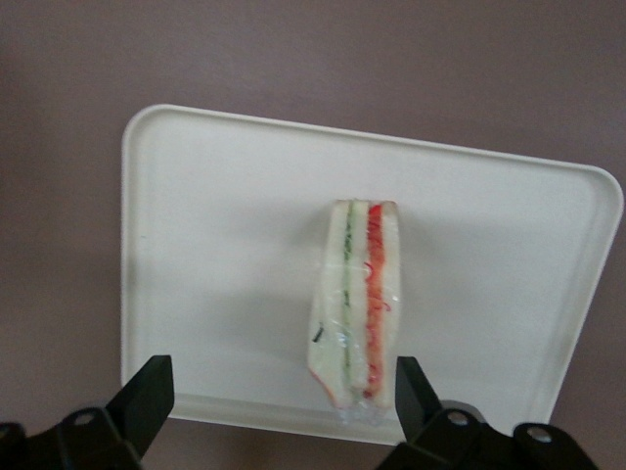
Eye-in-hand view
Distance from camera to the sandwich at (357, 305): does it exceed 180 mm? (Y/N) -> Y
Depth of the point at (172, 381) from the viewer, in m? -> around 0.153 m
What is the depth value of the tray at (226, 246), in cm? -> around 30.7 cm
